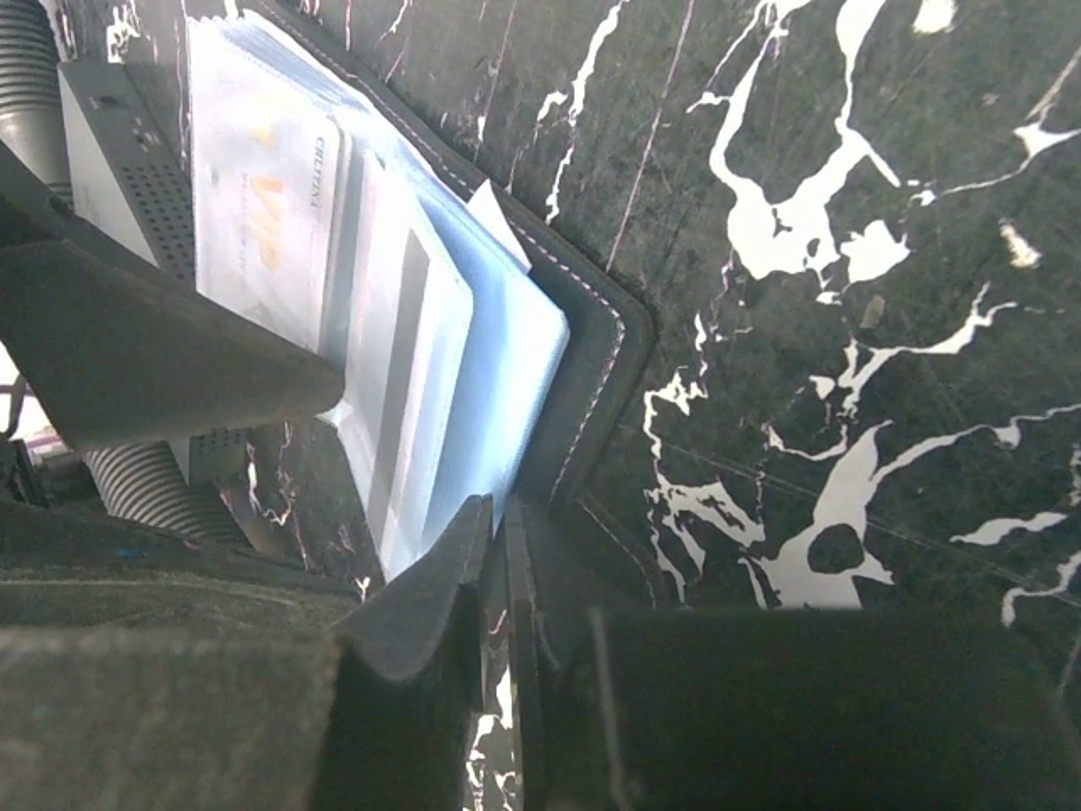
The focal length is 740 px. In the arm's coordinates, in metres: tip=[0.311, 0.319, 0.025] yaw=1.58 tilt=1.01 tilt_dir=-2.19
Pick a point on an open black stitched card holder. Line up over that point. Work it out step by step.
Open black stitched card holder: at (610, 338)
Going straight down, the gripper lands at: (540, 491)
Error right in the picture: about 0.024 m
Error up in the picture: about 0.039 m
Picture right, in the arm's axes = (cos(yaw), sin(yaw)) = (cos(1.58), sin(1.58)) = (-0.009, 1.000)
Picture up, in the arm's axes = (-sin(yaw), cos(yaw)) = (-1.000, -0.009)
Move = error right * picture right + error up * picture up = 0.024 * (-0.009, 1.000) + 0.039 * (-1.000, -0.009) = (-0.039, 0.024) m
Target = tip + move = (0.311, 0.319) + (-0.039, 0.024) = (0.272, 0.343) m
Length of the move = sqrt((-0.039)^2 + 0.024^2) = 0.046 m
Lined up to begin with (within 0.02 m)? 0.046 >= 0.02, so no
